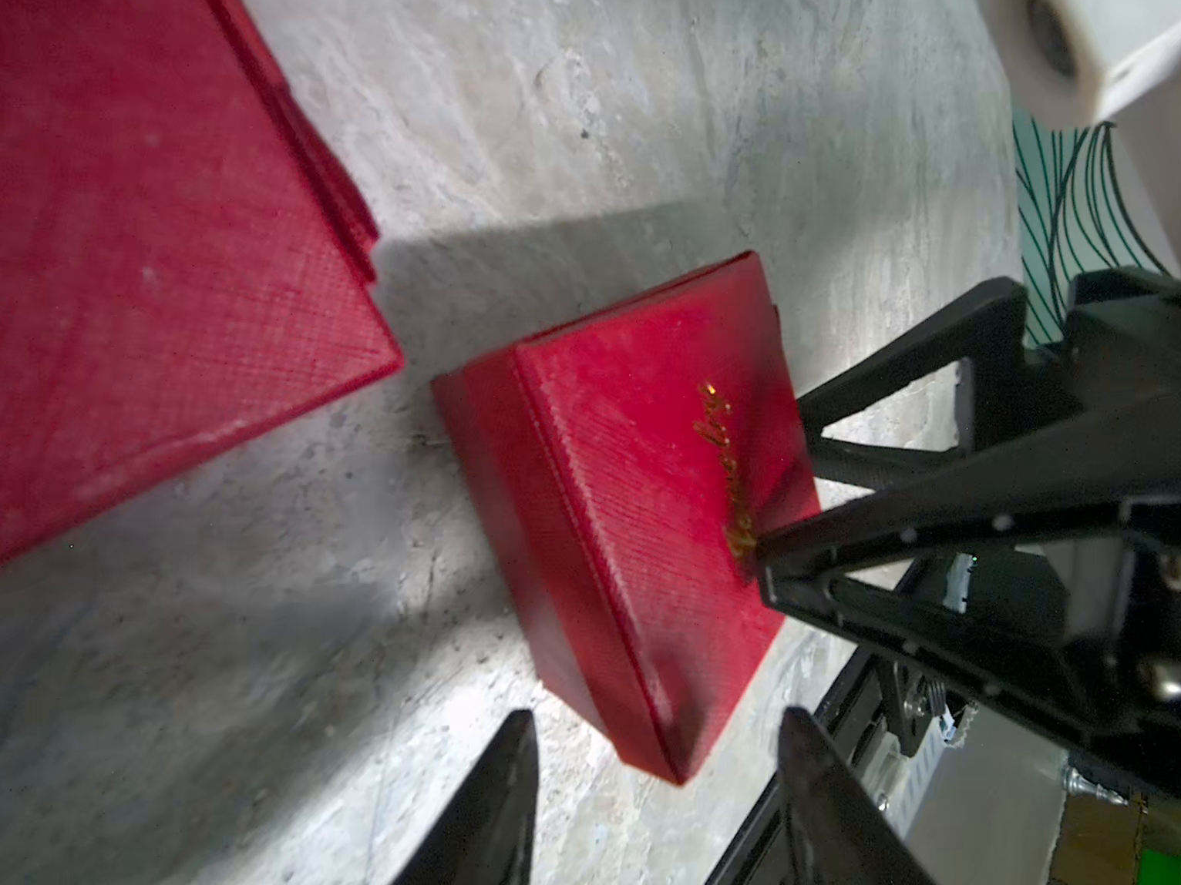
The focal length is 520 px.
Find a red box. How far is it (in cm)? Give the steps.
Location: (627, 434)
Opposite edges: (592, 315), (736, 702)
Size in the image = sqrt((736 - 592)**2 + (702 - 315)**2) = 413 px
Real size ~ 8.7 cm
Distance from the camera = focal length * real size / size in the image = 520 * 8.7 / 413 = 11.0 cm
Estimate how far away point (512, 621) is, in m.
0.131
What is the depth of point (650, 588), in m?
0.101
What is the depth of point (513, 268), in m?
0.129
